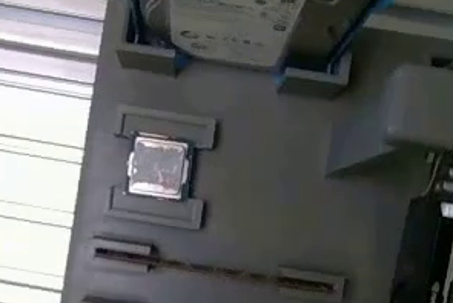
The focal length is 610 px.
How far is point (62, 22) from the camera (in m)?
0.37
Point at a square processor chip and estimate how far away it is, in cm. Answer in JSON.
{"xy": [157, 159], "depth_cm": 34.6}
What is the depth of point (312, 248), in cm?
35.8
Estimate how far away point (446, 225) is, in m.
0.28
